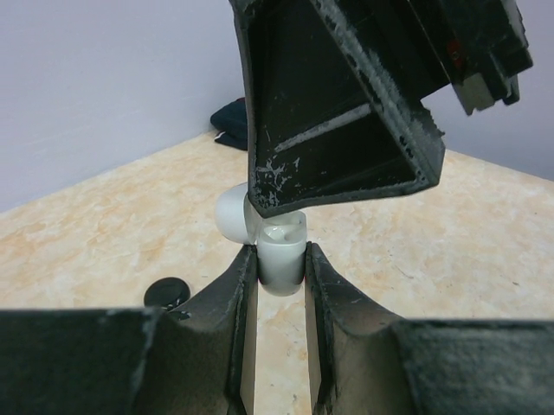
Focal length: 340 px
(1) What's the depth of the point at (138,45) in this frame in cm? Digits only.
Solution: 56.7
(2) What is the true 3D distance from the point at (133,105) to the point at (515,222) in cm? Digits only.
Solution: 64.5
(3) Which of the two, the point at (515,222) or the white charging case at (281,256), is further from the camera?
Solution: point at (515,222)
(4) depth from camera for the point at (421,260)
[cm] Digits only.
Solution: 42.1
